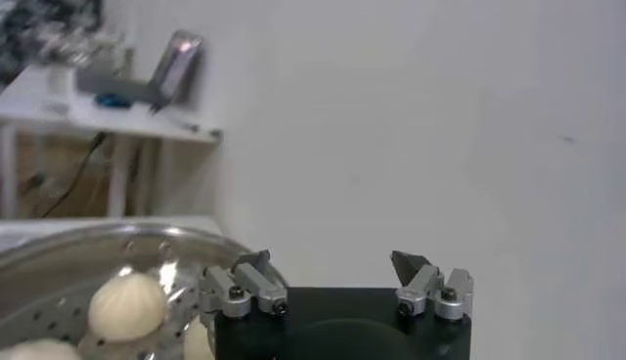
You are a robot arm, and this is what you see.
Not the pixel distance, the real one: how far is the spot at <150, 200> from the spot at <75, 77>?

About 28.7 inches

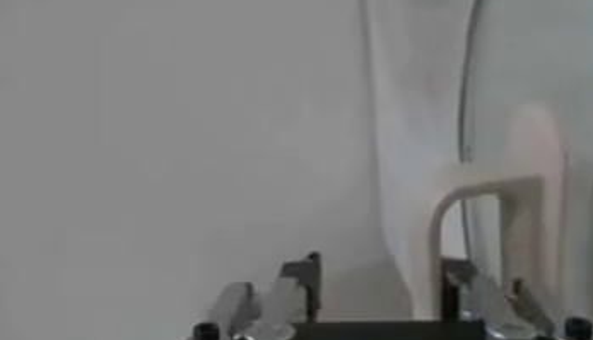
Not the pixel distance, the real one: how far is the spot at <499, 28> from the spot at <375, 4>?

About 11.9 inches

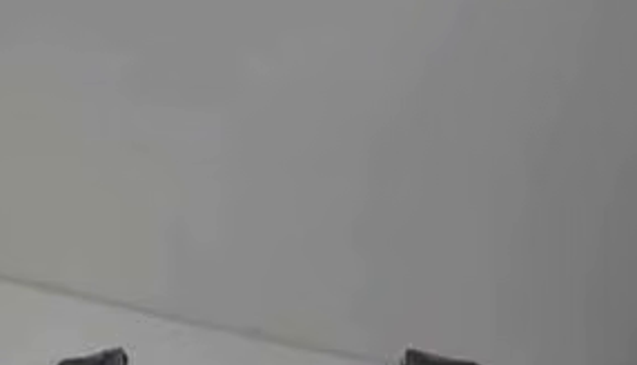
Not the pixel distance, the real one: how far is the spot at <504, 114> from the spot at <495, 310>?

About 5.4 inches

